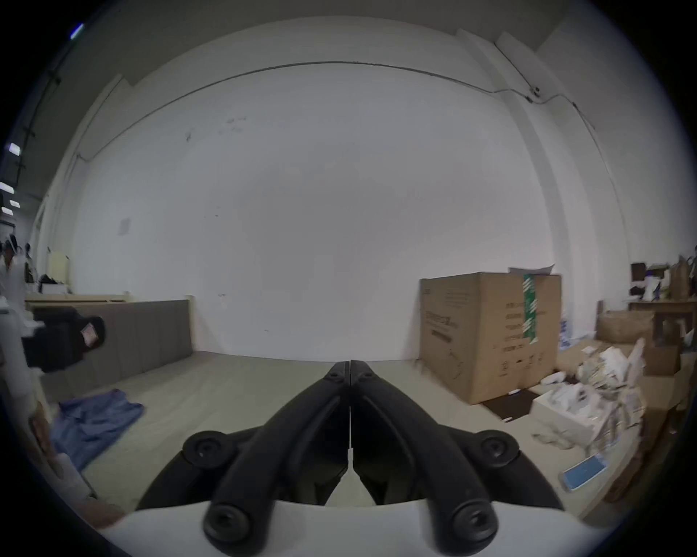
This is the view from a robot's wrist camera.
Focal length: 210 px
Q: What's the camera depth reading for the surface at [378, 275]?
A: Approx. 1.21 m.
Q: What's the camera depth reading for the surface at [418, 120]?
A: Approx. 1.28 m.
Q: What's the camera depth reading for the surface at [216, 141]?
A: Approx. 1.21 m.
